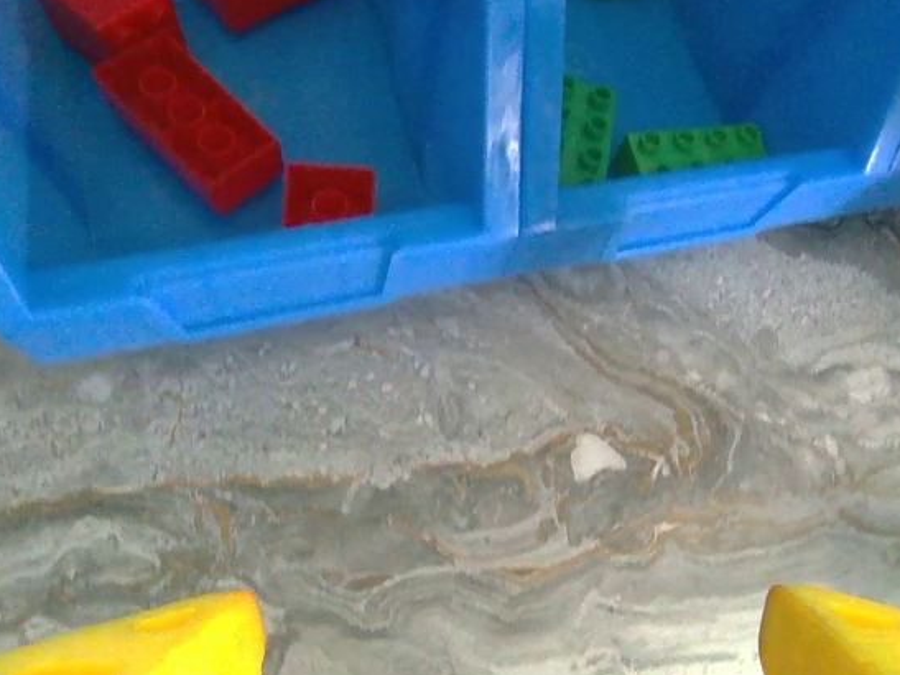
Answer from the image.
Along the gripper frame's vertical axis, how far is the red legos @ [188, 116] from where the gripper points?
5.9 centimetres up.
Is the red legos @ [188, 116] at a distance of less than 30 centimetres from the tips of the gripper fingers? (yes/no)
Yes.
